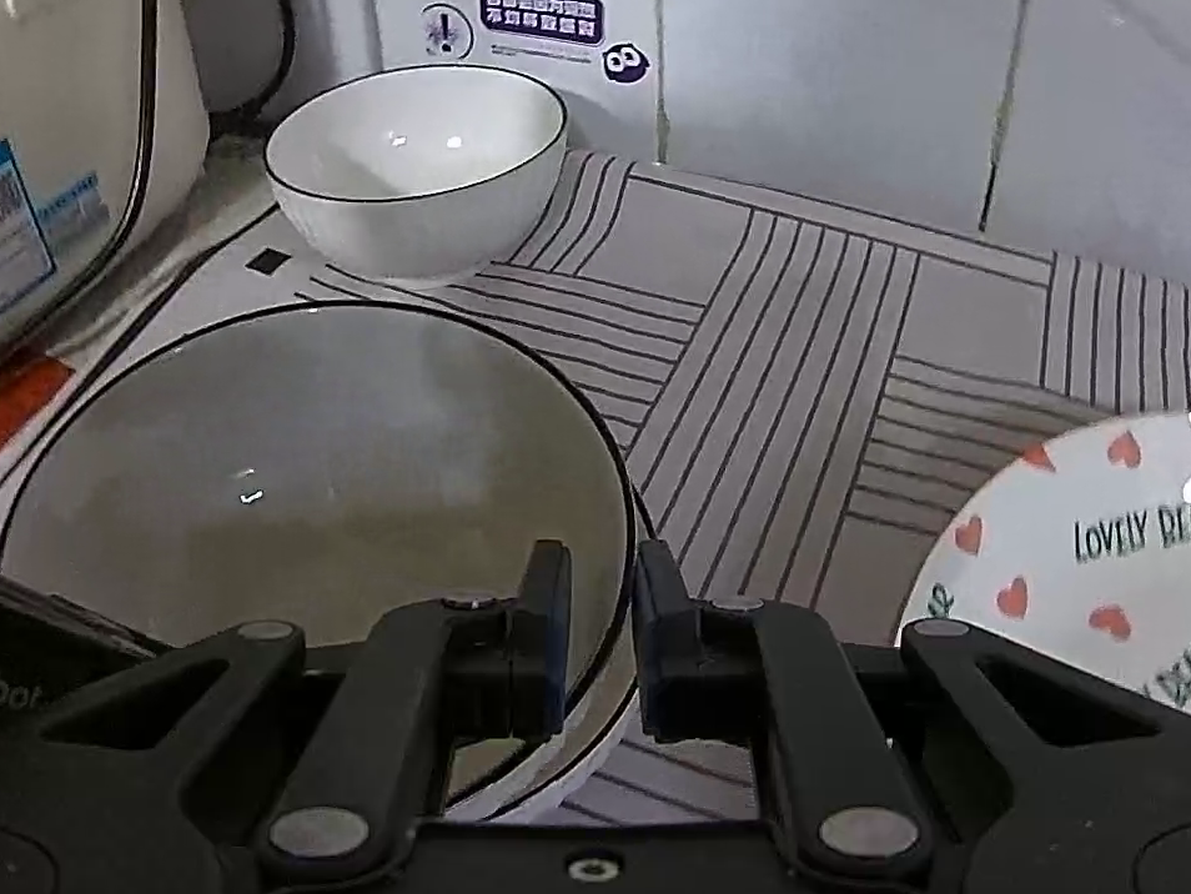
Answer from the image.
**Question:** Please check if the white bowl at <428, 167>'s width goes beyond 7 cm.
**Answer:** yes

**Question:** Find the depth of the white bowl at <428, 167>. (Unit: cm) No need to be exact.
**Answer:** about 40 cm

